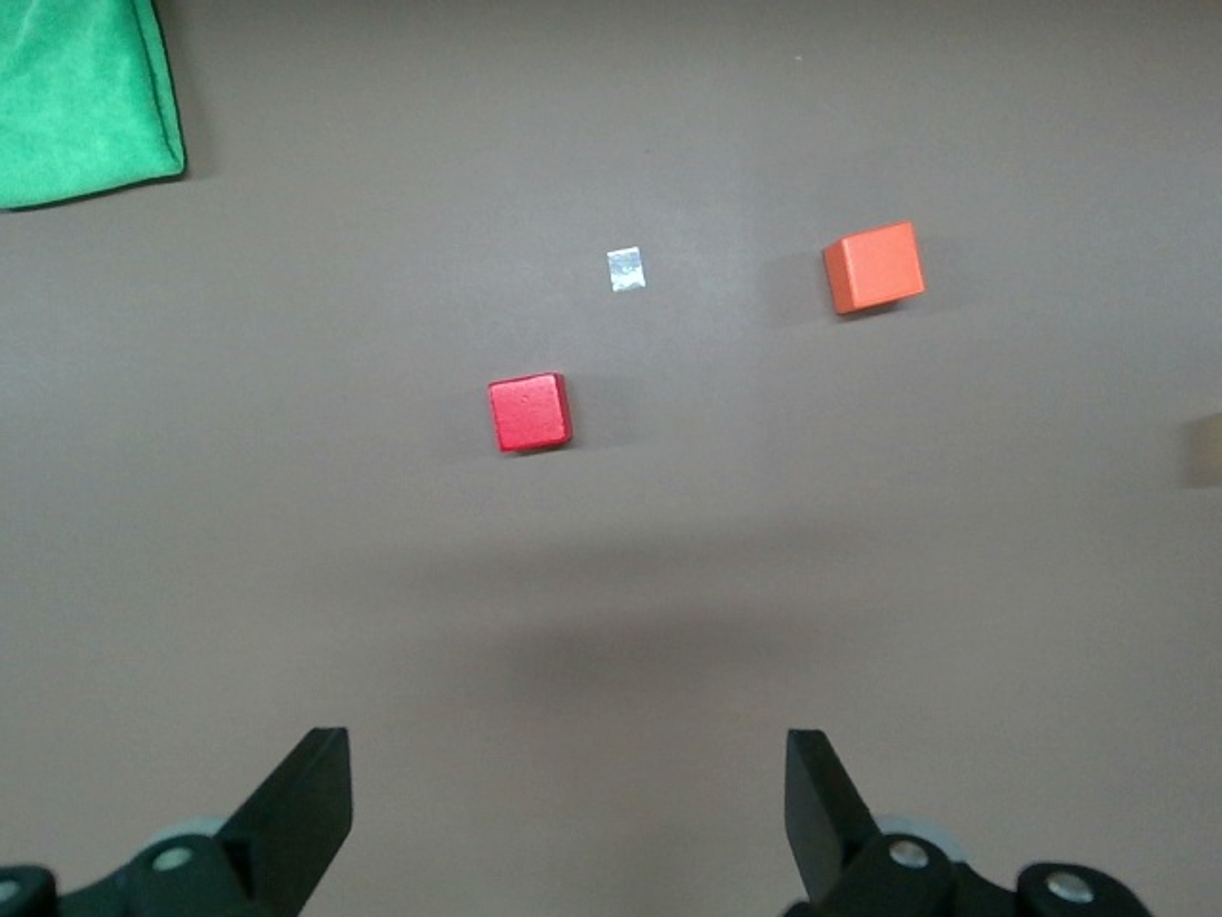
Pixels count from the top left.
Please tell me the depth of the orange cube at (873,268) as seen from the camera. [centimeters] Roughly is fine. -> 50cm
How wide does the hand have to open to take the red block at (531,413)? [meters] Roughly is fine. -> 0.05m
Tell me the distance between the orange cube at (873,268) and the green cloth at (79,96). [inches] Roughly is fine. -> 22in
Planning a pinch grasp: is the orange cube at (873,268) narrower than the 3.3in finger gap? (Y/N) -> Y
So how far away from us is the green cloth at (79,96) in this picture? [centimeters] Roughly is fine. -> 52cm
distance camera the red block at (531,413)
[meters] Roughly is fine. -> 0.52m
